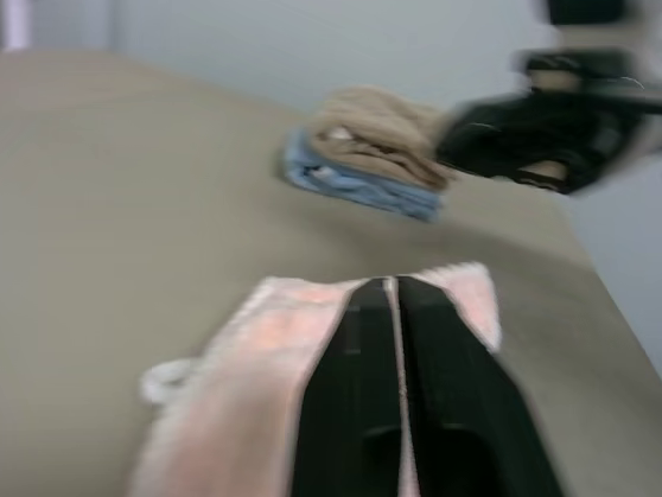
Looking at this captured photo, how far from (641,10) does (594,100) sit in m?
0.039

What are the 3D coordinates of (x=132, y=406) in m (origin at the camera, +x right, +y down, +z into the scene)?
(-0.078, 0.063, 0.185)

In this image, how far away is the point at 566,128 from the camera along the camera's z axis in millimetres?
206

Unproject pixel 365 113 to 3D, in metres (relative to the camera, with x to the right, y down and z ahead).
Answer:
(0.031, -0.119, 0.412)

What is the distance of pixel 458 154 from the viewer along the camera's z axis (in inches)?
8.89

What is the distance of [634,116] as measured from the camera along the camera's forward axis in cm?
19.7

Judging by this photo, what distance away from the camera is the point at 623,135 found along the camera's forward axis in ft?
0.665

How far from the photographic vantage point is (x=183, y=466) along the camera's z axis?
0.534 ft

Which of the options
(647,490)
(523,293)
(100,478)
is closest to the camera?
(100,478)

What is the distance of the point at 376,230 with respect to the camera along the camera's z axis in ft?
1.288

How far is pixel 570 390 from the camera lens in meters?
0.262

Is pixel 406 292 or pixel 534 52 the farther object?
pixel 534 52

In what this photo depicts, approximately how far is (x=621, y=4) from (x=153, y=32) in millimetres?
805

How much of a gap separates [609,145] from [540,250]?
0.823 feet

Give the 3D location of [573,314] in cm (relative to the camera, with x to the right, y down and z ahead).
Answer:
(18.1, 5.0, 34.2)

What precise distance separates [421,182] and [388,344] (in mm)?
360

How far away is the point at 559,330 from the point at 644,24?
19.9 cm

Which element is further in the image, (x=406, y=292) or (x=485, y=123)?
(x=485, y=123)

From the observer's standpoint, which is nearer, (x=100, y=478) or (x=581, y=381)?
(x=100, y=478)

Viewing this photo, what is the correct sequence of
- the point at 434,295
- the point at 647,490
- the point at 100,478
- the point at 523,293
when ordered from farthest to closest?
the point at 523,293
the point at 647,490
the point at 100,478
the point at 434,295

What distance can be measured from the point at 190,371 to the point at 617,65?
22.5 centimetres

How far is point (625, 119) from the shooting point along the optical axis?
198mm

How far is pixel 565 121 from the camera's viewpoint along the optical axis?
20.4 cm
